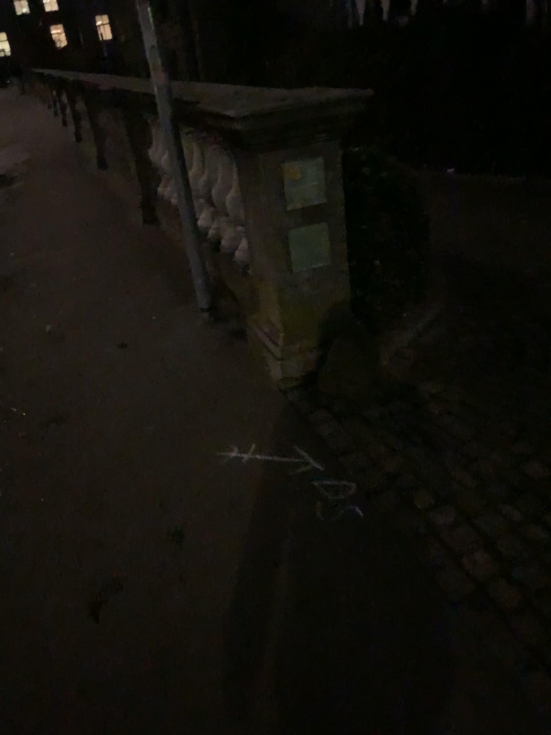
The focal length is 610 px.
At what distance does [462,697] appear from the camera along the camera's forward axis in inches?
51.9

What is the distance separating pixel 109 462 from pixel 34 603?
618mm

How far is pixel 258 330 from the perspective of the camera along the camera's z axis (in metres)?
2.96

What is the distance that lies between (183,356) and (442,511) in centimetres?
150

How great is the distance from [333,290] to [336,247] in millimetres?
179

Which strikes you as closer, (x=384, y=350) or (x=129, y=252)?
(x=384, y=350)

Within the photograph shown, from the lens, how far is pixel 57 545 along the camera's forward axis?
190cm

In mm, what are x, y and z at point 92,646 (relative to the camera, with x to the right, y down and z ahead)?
(-467, 733, 1557)

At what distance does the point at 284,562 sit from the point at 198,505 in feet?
1.28

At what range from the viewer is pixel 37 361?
3.10m

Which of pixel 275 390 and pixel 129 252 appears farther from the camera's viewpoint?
pixel 129 252

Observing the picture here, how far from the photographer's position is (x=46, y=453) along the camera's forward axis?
2355mm

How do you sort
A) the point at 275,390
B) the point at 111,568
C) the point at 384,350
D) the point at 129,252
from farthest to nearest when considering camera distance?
the point at 129,252, the point at 384,350, the point at 275,390, the point at 111,568

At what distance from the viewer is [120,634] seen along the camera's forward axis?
62.0 inches

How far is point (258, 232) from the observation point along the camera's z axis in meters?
2.47

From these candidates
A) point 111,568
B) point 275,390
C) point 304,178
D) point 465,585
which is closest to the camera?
point 465,585

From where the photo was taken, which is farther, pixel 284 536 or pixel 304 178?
pixel 304 178

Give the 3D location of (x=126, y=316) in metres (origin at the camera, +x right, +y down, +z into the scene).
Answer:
(-0.84, -0.25, 3.44)

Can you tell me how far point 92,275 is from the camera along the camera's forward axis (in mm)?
4152

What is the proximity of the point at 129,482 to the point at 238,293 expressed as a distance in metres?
1.36

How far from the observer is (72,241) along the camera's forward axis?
16.4 feet

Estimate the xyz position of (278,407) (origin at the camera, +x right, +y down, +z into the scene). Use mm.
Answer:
(16, 189, 2391)

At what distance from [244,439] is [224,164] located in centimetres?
191
